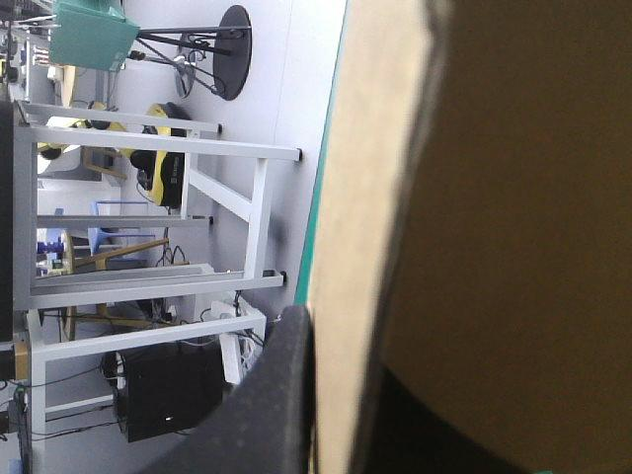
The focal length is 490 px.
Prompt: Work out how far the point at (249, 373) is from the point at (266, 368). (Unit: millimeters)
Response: 3 mm.

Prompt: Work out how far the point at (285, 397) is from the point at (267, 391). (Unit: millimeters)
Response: 4 mm.

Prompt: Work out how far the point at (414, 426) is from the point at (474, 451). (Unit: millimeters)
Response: 8 mm.

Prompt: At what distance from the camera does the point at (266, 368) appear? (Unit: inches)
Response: 3.4 in.

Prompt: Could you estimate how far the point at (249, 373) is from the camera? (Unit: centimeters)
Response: 8.7 cm.

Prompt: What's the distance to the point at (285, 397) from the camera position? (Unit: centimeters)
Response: 7.7 cm.

